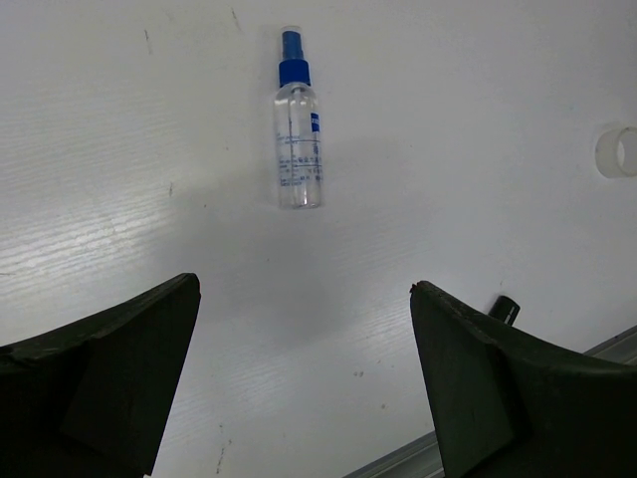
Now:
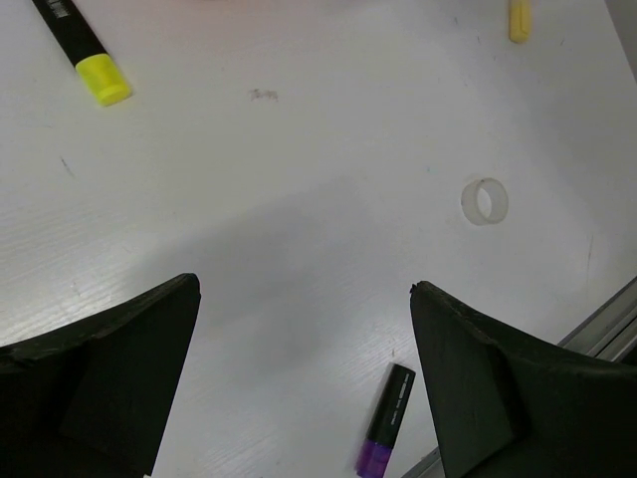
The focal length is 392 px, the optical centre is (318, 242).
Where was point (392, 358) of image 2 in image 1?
[499, 288]
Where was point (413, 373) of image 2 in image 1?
[518, 308]
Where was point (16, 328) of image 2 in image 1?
[171, 171]
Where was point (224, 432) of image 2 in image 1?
[337, 320]
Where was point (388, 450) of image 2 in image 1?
hidden
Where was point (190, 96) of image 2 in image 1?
out of view
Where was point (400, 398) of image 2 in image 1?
hidden
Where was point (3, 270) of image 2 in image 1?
[167, 111]
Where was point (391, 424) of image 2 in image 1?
hidden
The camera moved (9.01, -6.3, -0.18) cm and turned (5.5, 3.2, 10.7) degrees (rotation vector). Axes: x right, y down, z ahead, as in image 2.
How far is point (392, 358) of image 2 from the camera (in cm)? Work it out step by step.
Match in image 1: (499, 288)
Lens distortion: small
With the camera's turn undone = (499, 288) rotated by (-5.5, -3.2, -10.7) degrees = (484, 293)
Disparity in x = 484 − 392 = 92 px
Pixels from centre = 484 − 318 = 166 px
Depth = (focal length × move right − pixels from centre × move ahead) / disparity = (392 × 9.01 − 166 × (-0.18)) / 92 = (3531.92 − (-29.88)) / 92 = 3561.8 / 92 = 38.7 cm
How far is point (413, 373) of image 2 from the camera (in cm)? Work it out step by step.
Match in image 1: (518, 308)
Lens distortion: small
With the camera's turn undone = (518, 308) rotated by (-5.5, -3.2, -10.7) degrees = (506, 309)
Disparity in x = 506 − 413 = 93 px
Pixels from centre = 506 − 318 = 188 px
Depth = (focal length × move right − pixels from centre × move ahead) / disparity = (392 × 9.01 − 188 × (-0.18)) / 93 = (3531.92 − (-33.84)) / 93 = 3565.76 / 93 = 38.3 cm
